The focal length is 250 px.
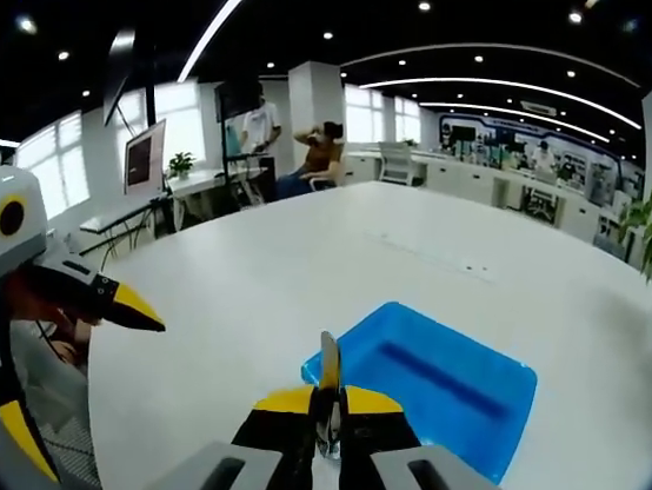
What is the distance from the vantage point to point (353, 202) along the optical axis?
2.581 feet

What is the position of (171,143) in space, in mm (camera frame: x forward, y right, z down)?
(3097, -2393, -1632)

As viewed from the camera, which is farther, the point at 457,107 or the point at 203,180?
the point at 457,107

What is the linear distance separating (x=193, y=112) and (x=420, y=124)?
15.270 ft

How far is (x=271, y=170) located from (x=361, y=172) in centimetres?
116.9

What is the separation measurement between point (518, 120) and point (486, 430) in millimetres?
5923

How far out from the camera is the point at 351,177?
10.143 feet

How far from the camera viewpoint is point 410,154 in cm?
241.8

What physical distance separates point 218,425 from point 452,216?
70.9cm

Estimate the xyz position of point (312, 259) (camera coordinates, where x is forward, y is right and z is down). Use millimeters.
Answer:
(439, -24, 26)

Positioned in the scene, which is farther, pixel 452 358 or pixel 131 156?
pixel 131 156

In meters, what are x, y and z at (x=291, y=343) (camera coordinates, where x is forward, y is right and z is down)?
(0.260, -0.039, 0.109)

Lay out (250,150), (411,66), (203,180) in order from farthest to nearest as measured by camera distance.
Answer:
(411,66), (250,150), (203,180)

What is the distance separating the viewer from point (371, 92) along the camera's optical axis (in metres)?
4.353

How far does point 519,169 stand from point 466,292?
4.729 m

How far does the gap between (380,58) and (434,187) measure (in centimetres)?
258.3

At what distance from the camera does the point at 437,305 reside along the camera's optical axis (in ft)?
0.995

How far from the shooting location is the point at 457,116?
459.8 centimetres

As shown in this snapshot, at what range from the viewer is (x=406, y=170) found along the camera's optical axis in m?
2.512

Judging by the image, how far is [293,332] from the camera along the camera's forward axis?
0.275m

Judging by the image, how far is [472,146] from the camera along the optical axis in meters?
3.689

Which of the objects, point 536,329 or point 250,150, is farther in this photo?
point 250,150

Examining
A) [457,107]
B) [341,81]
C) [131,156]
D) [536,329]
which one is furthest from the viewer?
[457,107]
